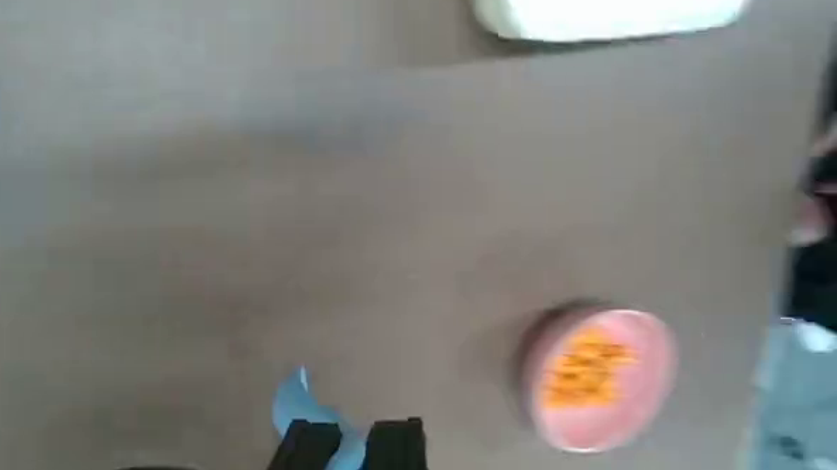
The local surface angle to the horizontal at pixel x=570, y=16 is 3°.
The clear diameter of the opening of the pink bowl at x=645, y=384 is 124 mm.
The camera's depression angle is 61°.
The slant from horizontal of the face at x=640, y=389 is 72°.
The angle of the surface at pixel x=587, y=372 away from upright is 78°.
